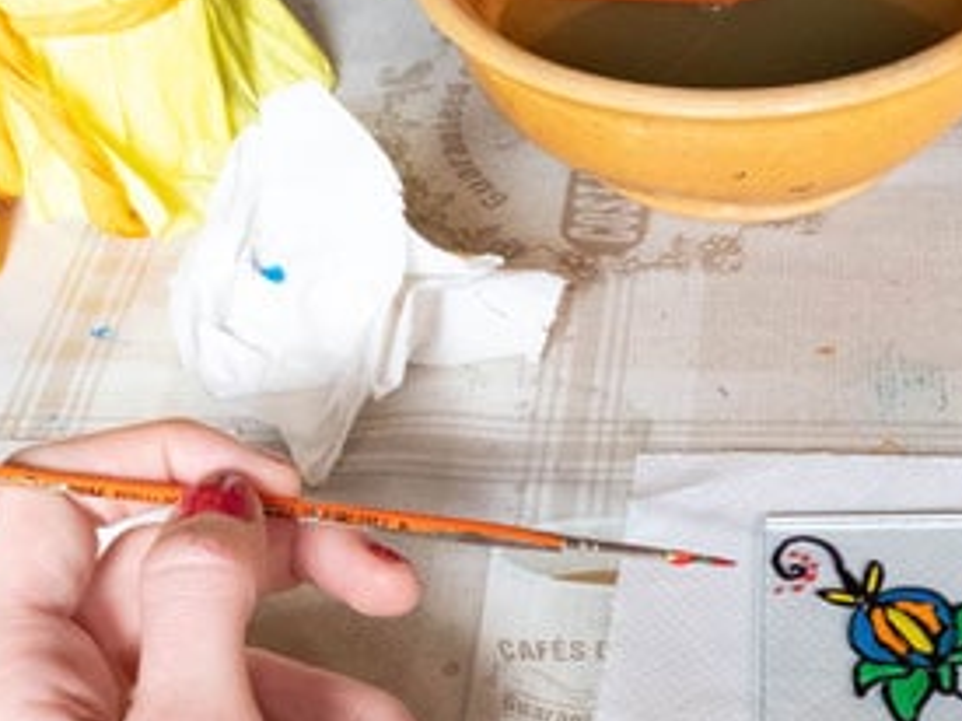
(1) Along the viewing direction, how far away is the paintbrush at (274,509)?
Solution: About 19.3 inches.
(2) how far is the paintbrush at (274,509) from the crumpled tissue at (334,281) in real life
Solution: About 4.2 inches.
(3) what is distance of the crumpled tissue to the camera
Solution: About 22.8 inches.
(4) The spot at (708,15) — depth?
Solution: About 22.7 inches.
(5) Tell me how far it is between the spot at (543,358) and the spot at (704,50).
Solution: About 3.3 inches.
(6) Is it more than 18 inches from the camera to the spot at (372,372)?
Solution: Yep.
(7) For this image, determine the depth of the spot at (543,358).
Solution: About 23.2 inches.
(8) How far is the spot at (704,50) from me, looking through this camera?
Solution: About 22.4 inches.
